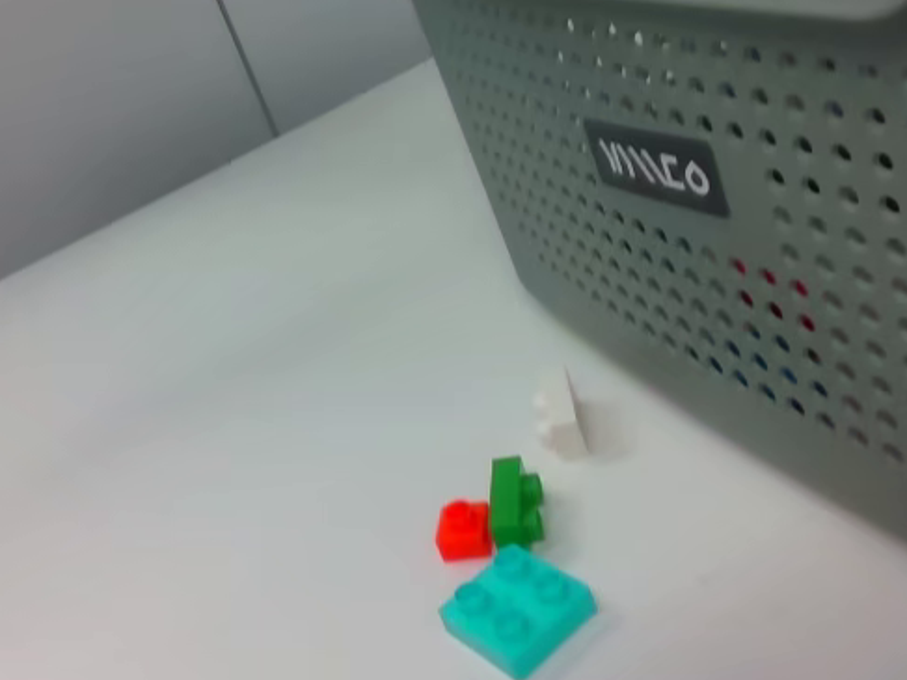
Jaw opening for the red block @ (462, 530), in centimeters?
roughly 1.6 cm
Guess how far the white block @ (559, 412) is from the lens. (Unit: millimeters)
roughly 371 mm
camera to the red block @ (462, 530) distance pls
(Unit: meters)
roughly 0.345 m
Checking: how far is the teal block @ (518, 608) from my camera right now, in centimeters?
roughly 31.1 cm
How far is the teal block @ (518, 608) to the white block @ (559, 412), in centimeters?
roughly 7.7 cm
